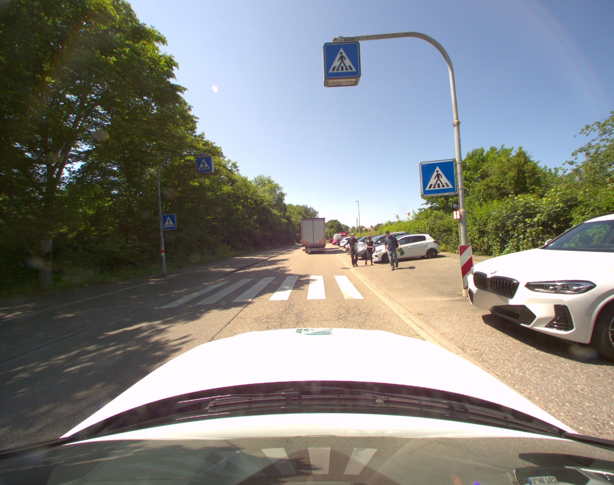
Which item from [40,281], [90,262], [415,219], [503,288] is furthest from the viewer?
[415,219]

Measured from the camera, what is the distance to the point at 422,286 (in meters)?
6.68

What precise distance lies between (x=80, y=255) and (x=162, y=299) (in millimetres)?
7189

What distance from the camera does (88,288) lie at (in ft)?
29.6

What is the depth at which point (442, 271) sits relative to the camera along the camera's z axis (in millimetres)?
8643

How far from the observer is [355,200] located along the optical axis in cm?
4393

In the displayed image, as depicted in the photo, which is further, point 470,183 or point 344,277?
point 470,183

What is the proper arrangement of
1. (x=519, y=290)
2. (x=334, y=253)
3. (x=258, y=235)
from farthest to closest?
(x=258, y=235), (x=334, y=253), (x=519, y=290)

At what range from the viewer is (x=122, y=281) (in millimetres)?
10320

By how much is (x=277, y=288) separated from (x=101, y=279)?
8326mm

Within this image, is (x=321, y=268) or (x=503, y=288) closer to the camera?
(x=503, y=288)

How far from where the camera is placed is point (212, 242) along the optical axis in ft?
72.5

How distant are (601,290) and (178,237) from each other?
19793mm

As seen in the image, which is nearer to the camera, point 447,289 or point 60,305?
point 447,289

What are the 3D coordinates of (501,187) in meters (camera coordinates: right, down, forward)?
(11.60, -3.19, 14.00)

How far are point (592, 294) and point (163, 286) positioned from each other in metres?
11.4

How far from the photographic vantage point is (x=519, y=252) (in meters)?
4.01

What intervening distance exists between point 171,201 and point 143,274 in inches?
353

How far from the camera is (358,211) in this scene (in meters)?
44.2

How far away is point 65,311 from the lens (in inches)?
239

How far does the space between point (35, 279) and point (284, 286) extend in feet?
33.8

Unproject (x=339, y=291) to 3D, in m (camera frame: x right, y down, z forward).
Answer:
(0.82, 1.47, 6.76)

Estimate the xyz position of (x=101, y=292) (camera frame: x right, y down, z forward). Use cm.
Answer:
(-765, 183, 836)
